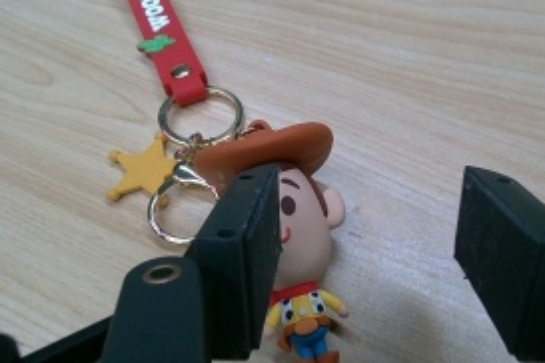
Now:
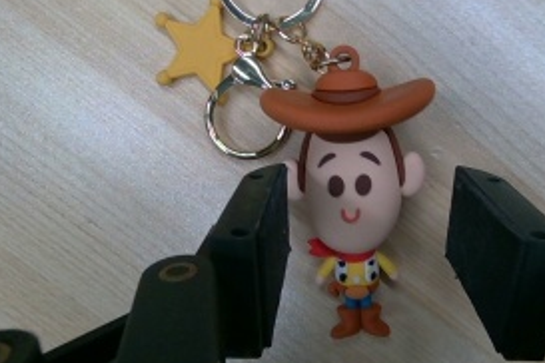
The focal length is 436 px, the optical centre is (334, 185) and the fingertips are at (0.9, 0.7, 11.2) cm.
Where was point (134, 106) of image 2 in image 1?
[82, 224]
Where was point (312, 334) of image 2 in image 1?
out of view
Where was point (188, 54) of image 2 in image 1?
[135, 174]
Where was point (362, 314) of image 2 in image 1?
out of view
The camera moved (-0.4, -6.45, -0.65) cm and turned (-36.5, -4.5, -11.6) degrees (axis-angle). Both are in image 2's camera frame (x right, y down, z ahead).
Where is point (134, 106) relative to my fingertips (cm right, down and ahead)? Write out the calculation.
Match in image 1: (82, 224)
Lens distortion: small
Without the rotation = (82, 224) rotated by (36.5, 4.5, 11.6) degrees = (109, -136)
Parallax in y = -136 - 106 = -242 px
Pixels from centre = -136 - 185 = -321 px
Depth = (focal length * move down - pixels from centre * move ahead) / parallax = (436 * (-6.45) - (-321) * (-0.65)) / (-242) = (-2812.2 - 208.65) / (-242) = -3020.85 / (-242) = 12.5 cm
Right of the camera = (x - centre x) * depth / focal length = (134 - 334) * 12.5 / 436 = -5.7 cm
Down from the camera = (y - centre y) * depth / focal length = (106 - 185) * 12.5 / 436 = -2.3 cm
From the fingertips = (right, down, depth) - fingertips = (-5.7, -2.3, 12.5) - (0.9, 0.7, 11.2) = (-6.6, -3.0, 1.3) cm
If I closed now, would that point be between the fingertips? no
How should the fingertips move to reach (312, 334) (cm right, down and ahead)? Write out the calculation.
Match in image 1: out of view, so can't triangulate
Depth by eye ~ 12.6 cm
Right of the camera = (x - centre x) * depth / focal length = (312 - 334) * 12.6 / 436 = -0.6 cm
Down from the camera = (y - centre y) * depth / focal length = (334 - 185) * 12.6 / 436 = 4.3 cm
From the fingertips = (right, down, depth) - fingertips = (-0.6, 4.3, 12.6) - (0.9, 0.7, 11.2) = (-1.5, 3.6, 1.4) cm
If I closed now, would that point be between the fingertips? no
